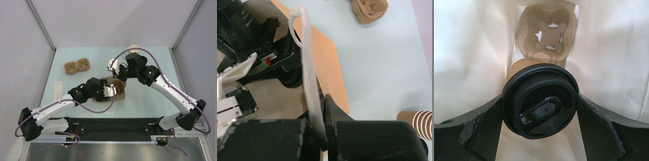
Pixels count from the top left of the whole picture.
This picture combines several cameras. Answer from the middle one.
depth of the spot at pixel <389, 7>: 0.537 meters.
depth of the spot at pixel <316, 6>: 0.460 meters.
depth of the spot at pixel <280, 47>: 0.152 meters.
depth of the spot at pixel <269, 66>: 0.140 meters.
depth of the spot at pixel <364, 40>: 0.491 meters.
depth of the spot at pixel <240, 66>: 0.132 meters.
